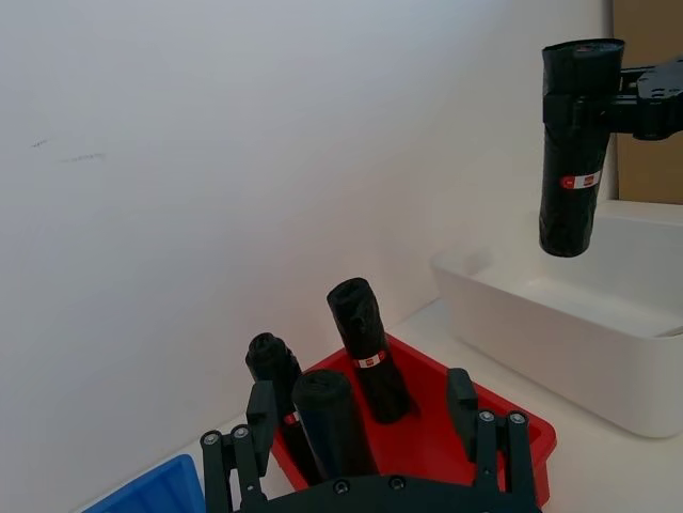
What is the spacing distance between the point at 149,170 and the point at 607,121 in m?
0.41

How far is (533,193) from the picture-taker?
2.421 ft

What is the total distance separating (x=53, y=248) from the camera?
41.1 cm

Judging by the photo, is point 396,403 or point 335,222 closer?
point 396,403

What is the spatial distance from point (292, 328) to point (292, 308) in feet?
0.09

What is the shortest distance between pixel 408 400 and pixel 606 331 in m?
0.21

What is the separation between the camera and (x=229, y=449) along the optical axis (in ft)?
0.49

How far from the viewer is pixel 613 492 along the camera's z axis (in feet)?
1.07

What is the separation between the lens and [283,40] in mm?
484

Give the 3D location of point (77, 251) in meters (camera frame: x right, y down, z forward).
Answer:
(-0.269, 0.001, 0.422)

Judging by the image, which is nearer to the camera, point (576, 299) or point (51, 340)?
point (51, 340)

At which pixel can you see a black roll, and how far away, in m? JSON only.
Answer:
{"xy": [330, 417], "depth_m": 0.274}

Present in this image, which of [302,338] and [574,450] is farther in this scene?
[302,338]

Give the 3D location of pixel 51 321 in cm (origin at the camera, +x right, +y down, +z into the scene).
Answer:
(-29.5, 7.1, 42.1)

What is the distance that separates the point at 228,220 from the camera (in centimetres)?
49.0

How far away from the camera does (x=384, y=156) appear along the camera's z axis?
57.7 cm

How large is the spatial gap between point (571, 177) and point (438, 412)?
0.26 meters

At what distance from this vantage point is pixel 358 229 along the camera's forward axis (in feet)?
1.89
